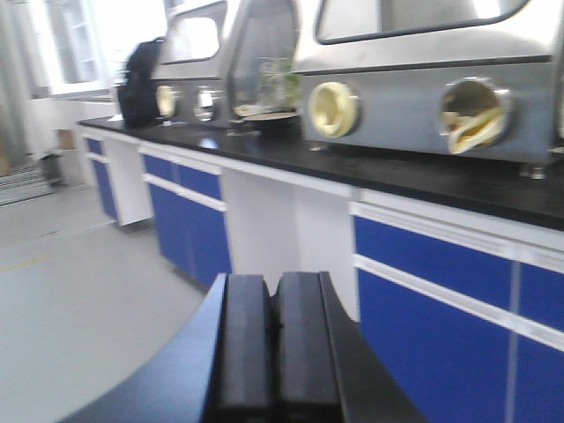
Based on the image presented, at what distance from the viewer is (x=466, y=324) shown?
2.883 feet

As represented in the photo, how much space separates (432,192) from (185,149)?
1.115m

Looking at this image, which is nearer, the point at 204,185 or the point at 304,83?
the point at 304,83

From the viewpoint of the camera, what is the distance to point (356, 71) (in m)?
1.112

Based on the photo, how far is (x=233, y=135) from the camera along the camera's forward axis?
1767mm

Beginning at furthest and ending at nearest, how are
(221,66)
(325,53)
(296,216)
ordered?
(296,216), (221,66), (325,53)

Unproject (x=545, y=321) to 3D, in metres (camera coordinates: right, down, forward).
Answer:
(0.473, 0.224, 0.757)

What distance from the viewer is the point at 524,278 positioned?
0.764m

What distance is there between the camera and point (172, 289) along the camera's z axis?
2162mm

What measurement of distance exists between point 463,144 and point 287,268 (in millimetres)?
1068

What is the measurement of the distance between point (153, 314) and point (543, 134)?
1670mm

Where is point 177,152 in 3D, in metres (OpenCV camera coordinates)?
(-0.400, -0.168, 1.828)

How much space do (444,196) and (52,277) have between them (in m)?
2.280

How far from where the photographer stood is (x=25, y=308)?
212.5cm

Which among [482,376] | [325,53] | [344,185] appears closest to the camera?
[482,376]

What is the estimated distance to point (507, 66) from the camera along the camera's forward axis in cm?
84.5

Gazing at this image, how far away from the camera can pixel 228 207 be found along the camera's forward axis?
1661 mm

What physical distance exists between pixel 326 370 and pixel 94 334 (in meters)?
2.008

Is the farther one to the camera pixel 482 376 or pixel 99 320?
pixel 99 320

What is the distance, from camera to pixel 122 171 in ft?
9.281

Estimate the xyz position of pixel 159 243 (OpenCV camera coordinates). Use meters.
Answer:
(-0.620, 0.283, 2.375)

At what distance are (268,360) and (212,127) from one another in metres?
1.947

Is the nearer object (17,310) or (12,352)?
(12,352)
